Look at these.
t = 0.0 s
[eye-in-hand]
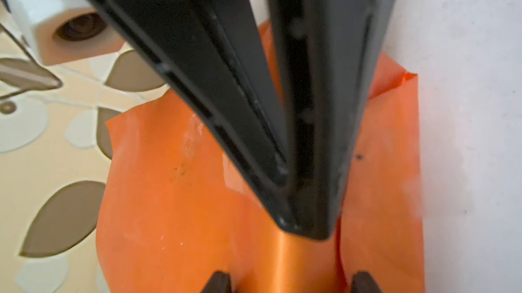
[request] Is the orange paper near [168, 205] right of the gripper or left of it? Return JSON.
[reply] {"answer": "left"}
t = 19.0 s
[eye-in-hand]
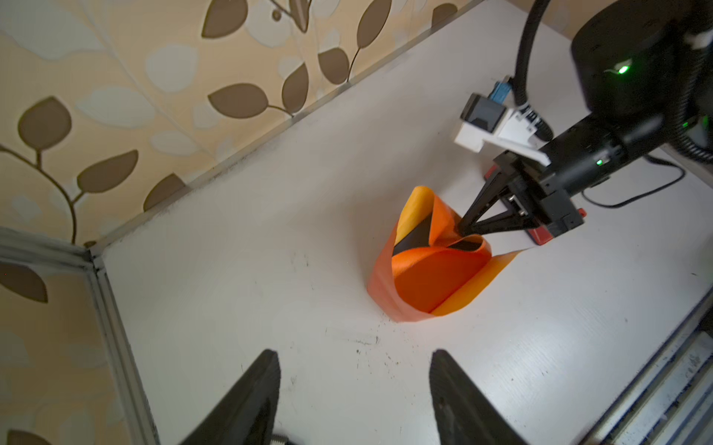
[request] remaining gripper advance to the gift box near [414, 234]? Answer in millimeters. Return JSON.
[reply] {"answer_mm": 181}
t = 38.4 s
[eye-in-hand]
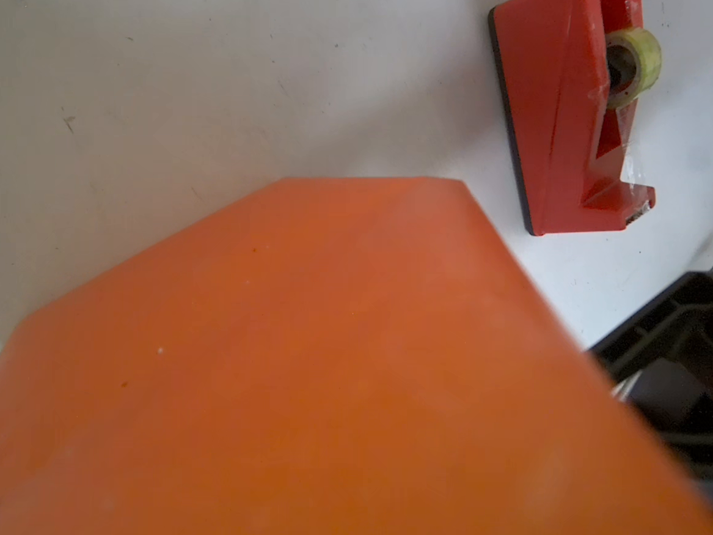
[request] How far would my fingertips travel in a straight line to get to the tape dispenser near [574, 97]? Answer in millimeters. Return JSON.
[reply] {"answer_mm": 238}
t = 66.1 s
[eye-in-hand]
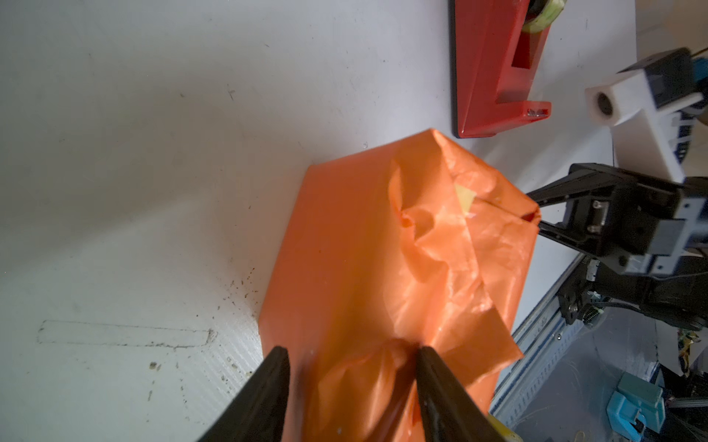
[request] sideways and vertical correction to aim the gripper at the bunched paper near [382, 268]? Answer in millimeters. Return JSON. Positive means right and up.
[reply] {"right_mm": 11, "up_mm": 38}
